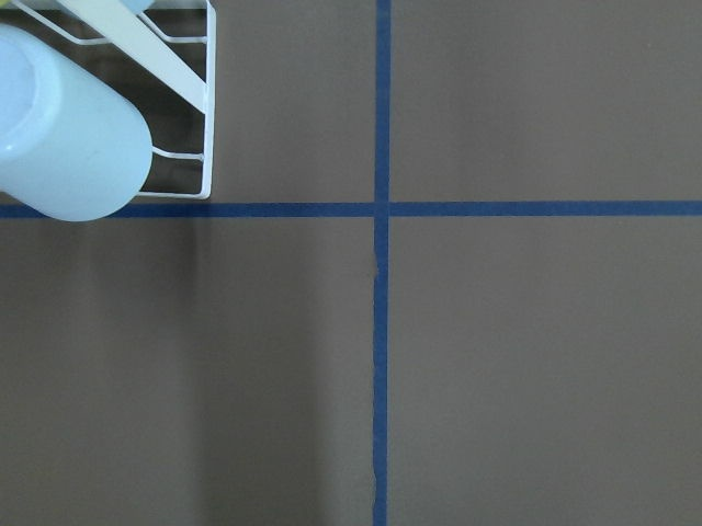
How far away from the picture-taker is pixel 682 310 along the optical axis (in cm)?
33.3

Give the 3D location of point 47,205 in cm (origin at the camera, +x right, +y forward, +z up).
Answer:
(-14.2, 23.7, 2.6)

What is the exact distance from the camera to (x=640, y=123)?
0.330 meters

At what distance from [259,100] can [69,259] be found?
172 millimetres

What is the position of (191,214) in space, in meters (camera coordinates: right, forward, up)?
(-0.110, 0.347, 0.032)

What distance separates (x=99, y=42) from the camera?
0.341 metres

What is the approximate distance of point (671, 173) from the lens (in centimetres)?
33.0

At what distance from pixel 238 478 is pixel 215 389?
0.210 ft

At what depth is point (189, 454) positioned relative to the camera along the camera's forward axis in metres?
0.353

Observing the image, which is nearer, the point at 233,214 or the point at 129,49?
the point at 129,49

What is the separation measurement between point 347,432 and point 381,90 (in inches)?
9.17

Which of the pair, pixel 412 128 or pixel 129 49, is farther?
pixel 412 128

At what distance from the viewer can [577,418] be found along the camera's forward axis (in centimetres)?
34.0

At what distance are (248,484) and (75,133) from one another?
25.6 centimetres

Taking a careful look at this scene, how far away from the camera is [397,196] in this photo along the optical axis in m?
0.340

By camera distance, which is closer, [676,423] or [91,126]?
[91,126]

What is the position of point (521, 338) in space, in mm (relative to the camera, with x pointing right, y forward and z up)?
(113, 340, -51)

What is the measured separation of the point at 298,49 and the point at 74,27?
0.156m

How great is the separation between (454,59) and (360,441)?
26.5cm

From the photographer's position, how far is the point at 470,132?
336 millimetres

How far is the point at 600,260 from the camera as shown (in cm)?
33.5
